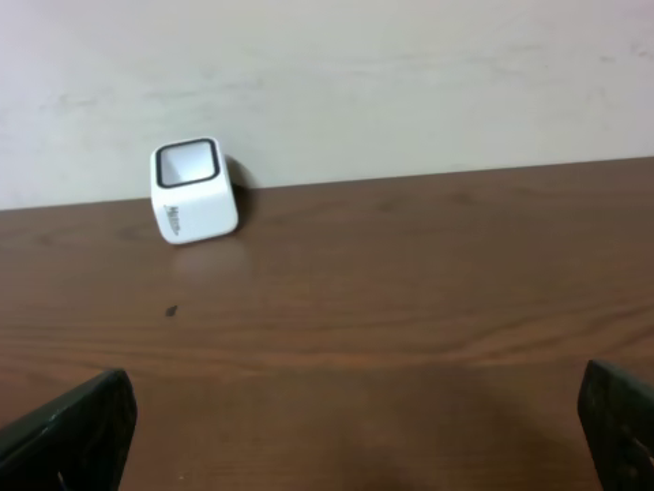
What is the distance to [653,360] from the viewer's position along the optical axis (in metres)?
0.28

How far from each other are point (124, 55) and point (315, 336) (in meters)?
0.44

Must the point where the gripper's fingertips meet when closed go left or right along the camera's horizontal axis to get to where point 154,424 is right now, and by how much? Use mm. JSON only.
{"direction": "left", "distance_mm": 119}

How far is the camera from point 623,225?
1.391 ft

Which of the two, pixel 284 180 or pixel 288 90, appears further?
pixel 284 180

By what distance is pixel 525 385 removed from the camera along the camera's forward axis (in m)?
0.28

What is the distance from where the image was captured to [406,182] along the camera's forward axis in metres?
0.58

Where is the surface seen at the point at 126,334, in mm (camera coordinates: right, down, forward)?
(-172, 77, 388)

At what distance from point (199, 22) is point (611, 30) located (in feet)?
1.57

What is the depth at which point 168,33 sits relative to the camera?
53.5 cm

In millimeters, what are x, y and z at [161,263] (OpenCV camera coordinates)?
(-177, 20, 484)

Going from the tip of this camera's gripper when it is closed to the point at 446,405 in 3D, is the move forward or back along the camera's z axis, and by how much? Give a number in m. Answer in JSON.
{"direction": "forward", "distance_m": 0.184}

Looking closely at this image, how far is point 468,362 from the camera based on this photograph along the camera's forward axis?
307 millimetres

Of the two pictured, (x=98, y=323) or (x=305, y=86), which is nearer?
(x=98, y=323)

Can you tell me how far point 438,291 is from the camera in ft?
1.24

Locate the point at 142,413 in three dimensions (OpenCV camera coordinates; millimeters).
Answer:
(-127, 116, 310)

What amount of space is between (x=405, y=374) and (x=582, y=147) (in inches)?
17.09

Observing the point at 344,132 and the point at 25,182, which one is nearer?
the point at 344,132

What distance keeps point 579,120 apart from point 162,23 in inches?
20.65

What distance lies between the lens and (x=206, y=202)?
19.27 inches

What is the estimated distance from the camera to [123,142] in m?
0.61

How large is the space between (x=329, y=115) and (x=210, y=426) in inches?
15.85

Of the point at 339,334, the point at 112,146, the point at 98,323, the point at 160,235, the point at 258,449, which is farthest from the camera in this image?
the point at 112,146

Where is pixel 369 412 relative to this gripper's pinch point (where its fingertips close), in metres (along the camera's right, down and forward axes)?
(0.023, 0.073, 0.189)

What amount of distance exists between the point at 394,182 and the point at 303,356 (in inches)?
12.54

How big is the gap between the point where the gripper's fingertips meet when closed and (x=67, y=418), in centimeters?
5.2

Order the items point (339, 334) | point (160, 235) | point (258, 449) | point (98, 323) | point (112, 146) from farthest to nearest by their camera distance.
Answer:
point (112, 146) > point (160, 235) > point (98, 323) > point (339, 334) > point (258, 449)
